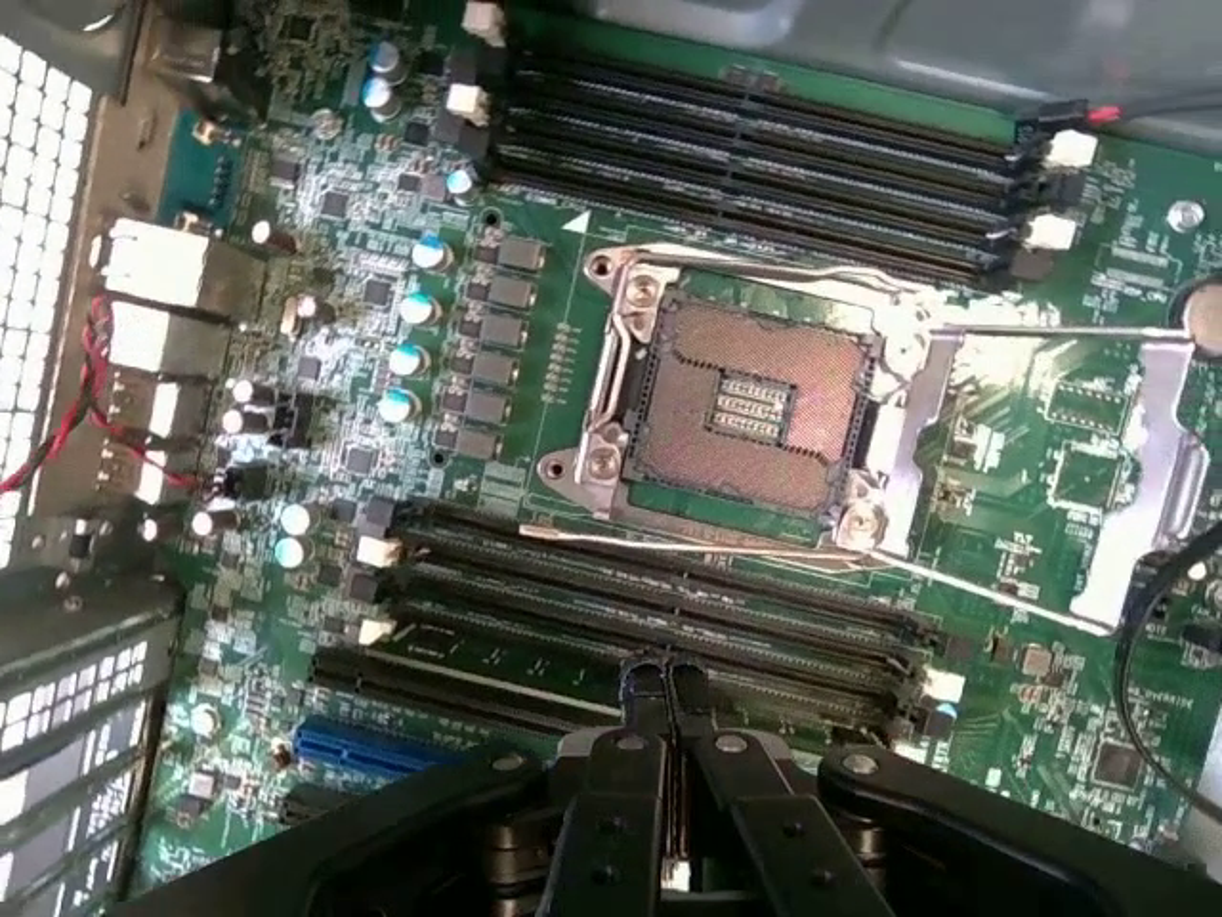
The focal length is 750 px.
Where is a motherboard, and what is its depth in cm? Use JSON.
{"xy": [799, 377], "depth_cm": 19.9}
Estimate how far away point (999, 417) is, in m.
0.198
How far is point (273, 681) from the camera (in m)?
0.212
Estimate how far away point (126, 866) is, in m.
0.215
